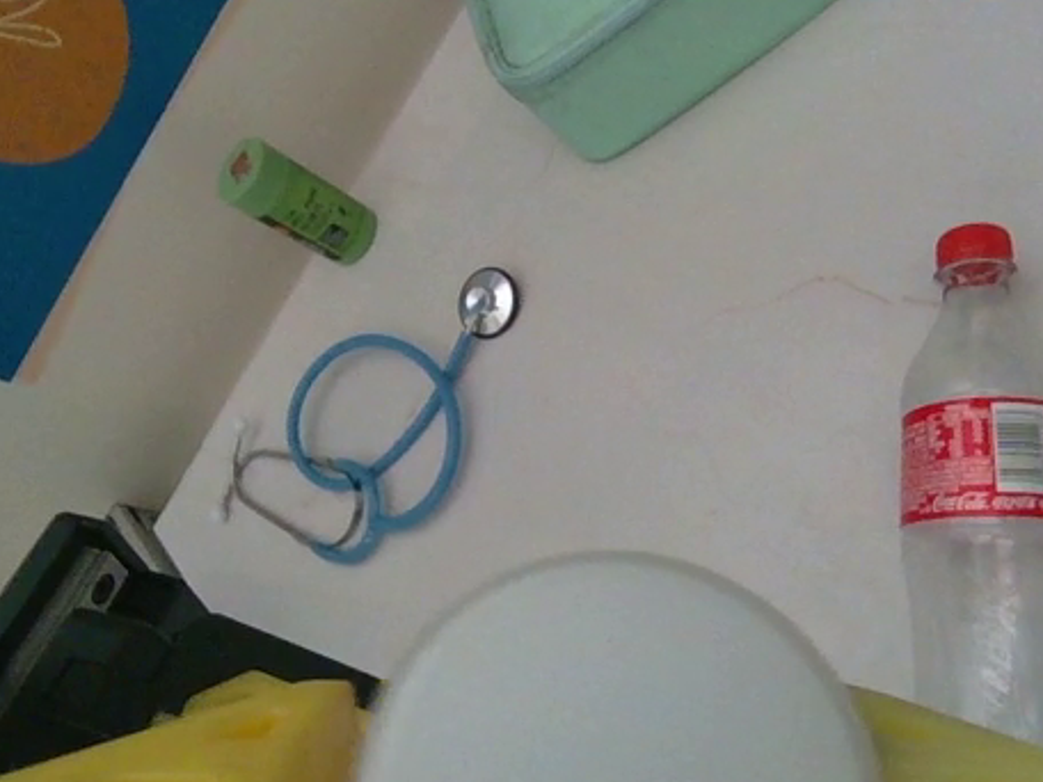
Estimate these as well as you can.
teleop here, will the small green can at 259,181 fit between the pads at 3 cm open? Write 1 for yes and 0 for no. 0
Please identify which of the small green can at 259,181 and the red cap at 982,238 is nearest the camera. The red cap is in front.
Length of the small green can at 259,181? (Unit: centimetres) I make the small green can at 259,181 about 11 cm.
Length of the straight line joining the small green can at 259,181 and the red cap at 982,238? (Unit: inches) About 18 in.
